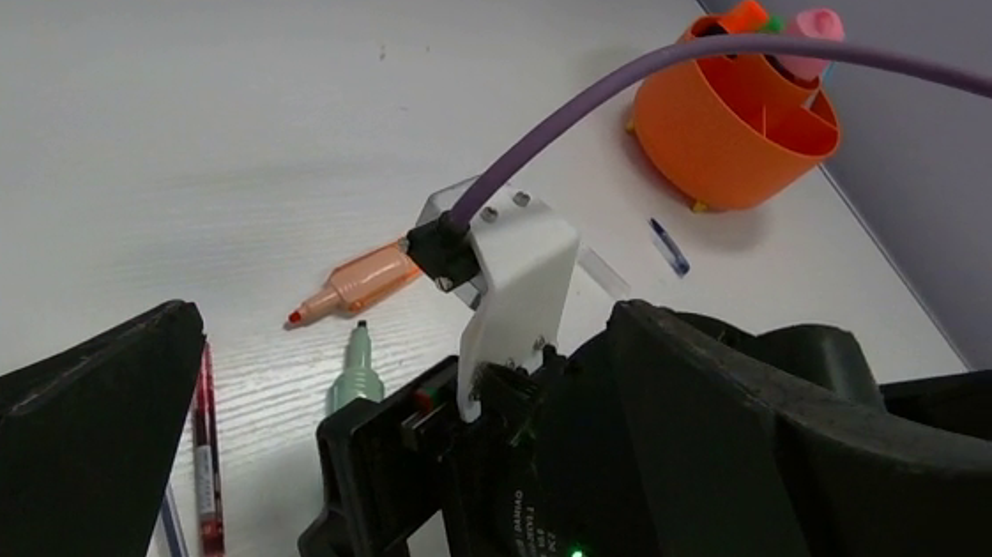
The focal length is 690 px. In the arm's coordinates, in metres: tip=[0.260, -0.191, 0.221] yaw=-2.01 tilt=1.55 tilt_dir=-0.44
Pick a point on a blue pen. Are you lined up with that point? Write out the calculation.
Blue pen: pixel (671, 253)
Spot straight below the gripper: (229, 546)
Offset right in the picture ≈ 0.294 m
Offset up in the picture ≈ 0.241 m
Picture right, in the arm's axes = (cos(yaw), sin(yaw)) = (cos(-2.01), sin(-2.01)) = (-0.425, -0.905)
Picture up, in the arm's axes = (-sin(yaw), cos(yaw)) = (0.905, -0.425)
Move = offset right · picture right + offset up · picture up = 0.294 · (-0.425, -0.905) + 0.241 · (0.905, -0.425) = (0.093, -0.368) m
Goal = tip + move = (0.260, -0.191) + (0.093, -0.368) = (0.353, -0.559) m
Distance to move = √(0.093² + (-0.368)²) = 0.380 m
Lined up (within 0.02 m)? 0.380 ≥ 0.02, so no
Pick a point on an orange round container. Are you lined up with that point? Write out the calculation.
Orange round container: pixel (731, 129)
Spot straight below the gripper: (229, 546)
Offset right in the picture ≈ 0.294 m
Offset up in the picture ≈ 0.294 m
Picture right, in the arm's axes = (cos(yaw), sin(yaw)) = (cos(-2.01), sin(-2.01)) = (-0.425, -0.905)
Picture up, in the arm's axes = (-sin(yaw), cos(yaw)) = (0.905, -0.425)
Move = offset right · picture right + offset up · picture up = 0.294 · (-0.425, -0.905) + 0.294 · (0.905, -0.425) = (0.141, -0.391) m
Goal = tip + move = (0.260, -0.191) + (0.141, -0.391) = (0.401, -0.582) m
Distance to move = √(0.141² + (-0.391)²) = 0.416 m
Lined up (within 0.02 m)? 0.416 ≥ 0.02, so no
